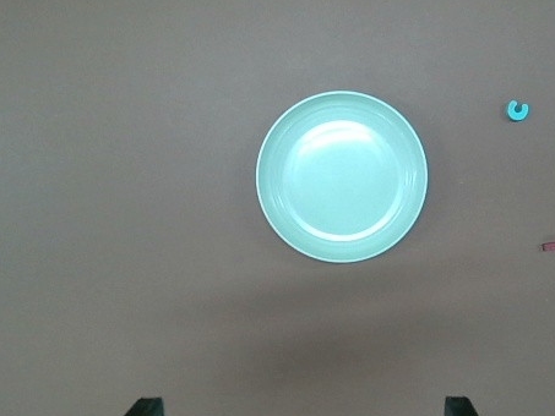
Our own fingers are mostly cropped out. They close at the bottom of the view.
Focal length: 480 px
Query: How big is the sideways gap from the hand to the green plate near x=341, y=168, and which way (millimetres)? No need to be exact. Answer in a sentence.
Result: Laterally, the green plate lies away from the gripper tips by 16 mm to the right.
Query: What's the approach-axis offset to the green plate from the fingertips (millimetres)? No need to be exact. Answer in a sentence.
Result: The along-axis distance from the fingertips to the green plate works out to 409 mm.
Query: My camera shows the green plate; should I move up or down in this frame to point straight at it? Answer in a sentence.
Result: To line up on the green plate, the camera view shows the gripper should go up.
